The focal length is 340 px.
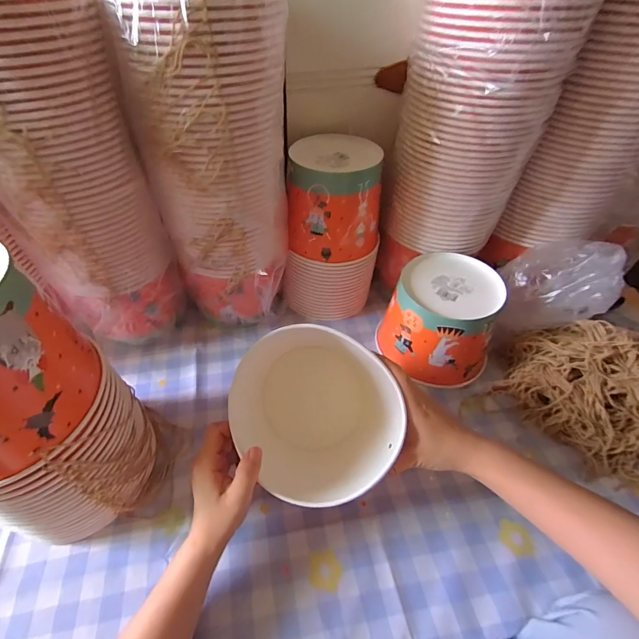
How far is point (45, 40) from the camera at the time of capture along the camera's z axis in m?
0.257

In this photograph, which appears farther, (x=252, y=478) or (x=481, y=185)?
(x=481, y=185)

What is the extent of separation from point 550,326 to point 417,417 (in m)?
0.332

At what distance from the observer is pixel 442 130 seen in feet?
1.346

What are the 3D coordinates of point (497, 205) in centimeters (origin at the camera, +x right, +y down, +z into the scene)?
(23.4, -15.6, 48.0)

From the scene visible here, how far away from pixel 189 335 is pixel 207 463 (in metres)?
0.296

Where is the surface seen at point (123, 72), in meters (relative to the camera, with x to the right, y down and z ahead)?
(-0.187, -0.234, 0.296)

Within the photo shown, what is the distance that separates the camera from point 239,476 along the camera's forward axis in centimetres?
30.6

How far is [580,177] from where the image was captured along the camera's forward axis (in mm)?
479

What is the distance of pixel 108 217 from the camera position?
382mm

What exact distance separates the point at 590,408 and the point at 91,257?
0.652 meters

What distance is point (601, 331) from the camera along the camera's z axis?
1.677 ft

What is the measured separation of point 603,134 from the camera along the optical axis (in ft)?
1.434

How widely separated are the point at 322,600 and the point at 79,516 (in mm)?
260

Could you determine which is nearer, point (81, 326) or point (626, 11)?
point (626, 11)

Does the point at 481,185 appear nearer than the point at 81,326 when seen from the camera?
Yes

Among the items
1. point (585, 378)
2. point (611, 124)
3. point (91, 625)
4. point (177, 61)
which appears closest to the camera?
point (177, 61)

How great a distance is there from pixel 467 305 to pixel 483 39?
285 millimetres

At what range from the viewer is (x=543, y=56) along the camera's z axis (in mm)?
340

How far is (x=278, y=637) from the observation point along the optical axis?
0.340 metres

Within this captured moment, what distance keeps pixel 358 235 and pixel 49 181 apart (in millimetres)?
374

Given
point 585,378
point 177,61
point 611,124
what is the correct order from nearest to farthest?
point 177,61 < point 611,124 < point 585,378

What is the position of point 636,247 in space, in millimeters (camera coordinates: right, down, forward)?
(539, -128, 642)
